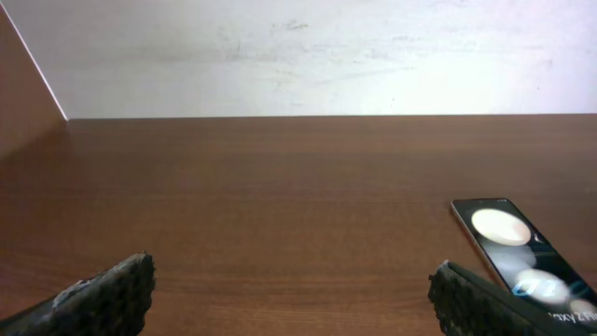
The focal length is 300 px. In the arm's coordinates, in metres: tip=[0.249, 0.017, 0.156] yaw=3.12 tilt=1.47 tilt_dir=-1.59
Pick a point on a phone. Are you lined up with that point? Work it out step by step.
Phone: at (529, 266)
Where the gripper would land if lowered vertically: below the picture
Offset right in the picture ≈ 0.211 m
Offset up in the picture ≈ 0.131 m
Picture right, in the arm's axes = (cos(yaw), sin(yaw)) = (cos(3.12), sin(3.12)) = (-1.000, 0.022)
Picture up, in the arm's axes = (-sin(yaw), cos(yaw)) = (-0.022, -1.000)
Move = offset right × picture right + offset up × picture up = 0.211 × (-1.000, 0.022) + 0.131 × (-0.022, -1.000) = (-0.214, -0.126) m
Goal = tip + move = (0.249, 0.017) + (-0.214, -0.126) = (0.035, -0.109) m
Length of the move = √((-0.214)² + (-0.126)²) = 0.248 m
Lined up (within 0.02 m)? 0.248 ≥ 0.02, so no
